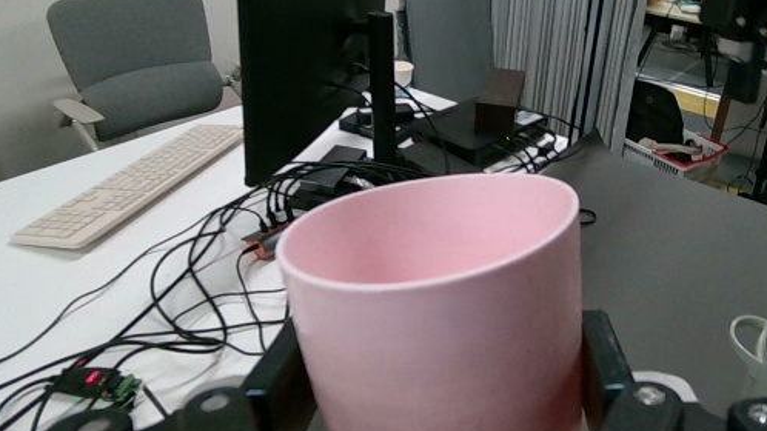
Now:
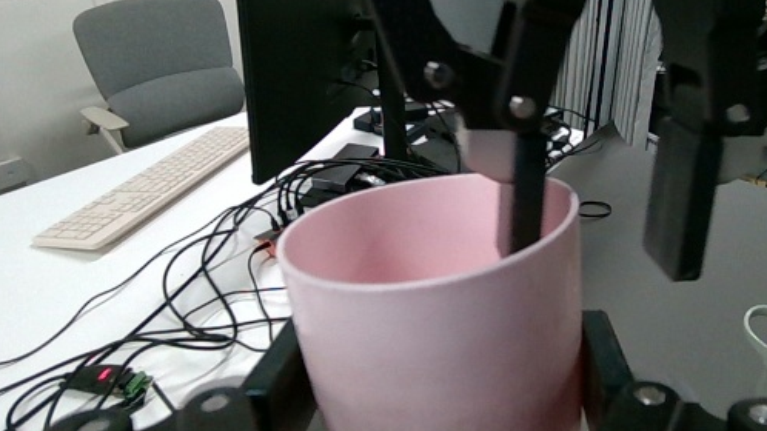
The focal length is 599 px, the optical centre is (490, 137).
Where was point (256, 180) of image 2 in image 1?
[248, 182]
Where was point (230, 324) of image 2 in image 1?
[219, 326]
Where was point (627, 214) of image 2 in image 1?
[612, 221]
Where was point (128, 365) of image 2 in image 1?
[116, 368]
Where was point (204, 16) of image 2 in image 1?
[183, 9]
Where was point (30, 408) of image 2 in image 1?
[14, 412]
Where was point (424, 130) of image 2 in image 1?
[410, 133]
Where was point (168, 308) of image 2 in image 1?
[156, 310]
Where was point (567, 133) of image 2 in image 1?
[552, 139]
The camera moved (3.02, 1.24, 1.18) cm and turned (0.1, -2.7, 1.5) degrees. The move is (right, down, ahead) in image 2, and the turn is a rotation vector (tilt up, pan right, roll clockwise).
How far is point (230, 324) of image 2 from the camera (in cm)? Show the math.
Match in image 1: (219, 326)
Lens distortion: small
Without the rotation = (219, 326) rotated by (-0.1, 2.7, -1.5) degrees = (257, 330)
Disparity in x = 257 - 230 = 27 px
Pixels from centre = 257 - 490 = -233 px
Depth = (focal length × move right - pixels from centre × move ahead) / disparity = (599 × 3.02 - (-233) × 1.18) / 27 = (1808.98 - (-274.94)) / 27 = 2083.92 / 27 = 77.2 cm
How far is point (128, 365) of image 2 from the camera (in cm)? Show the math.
Match in image 1: (116, 368)
Lens distortion: small
Without the rotation = (116, 368) rotated by (-0.1, 2.7, -1.5) degrees = (160, 372)
Disparity in x = 160 - 128 = 32 px
Pixels from centre = 160 - 490 = -330 px
Depth = (focal length × move right - pixels from centre × move ahead) / disparity = (599 × 3.02 - (-330) × 1.18) / 32 = (1808.98 - (-389.4)) / 32 = 2198.38 / 32 = 68.7 cm
